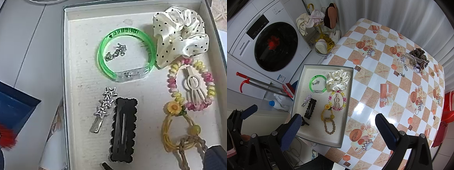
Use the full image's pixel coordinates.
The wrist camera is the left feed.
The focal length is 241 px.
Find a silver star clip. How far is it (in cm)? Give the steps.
Position in the image: (103, 108)
Opposite edges: (91, 132), (113, 88)
Size in the image = sqrt((113 - 91)^2 + (132 - 88)^2) = 49 px
Real size: about 6.4 cm
Distance = focal length * real size / size in the image = 241 * 6.4 / 49 = 31.5 cm
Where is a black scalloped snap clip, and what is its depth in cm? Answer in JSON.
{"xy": [122, 129], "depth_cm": 29.4}
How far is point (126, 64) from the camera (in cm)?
32.4
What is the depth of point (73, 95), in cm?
31.8
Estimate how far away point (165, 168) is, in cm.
27.9
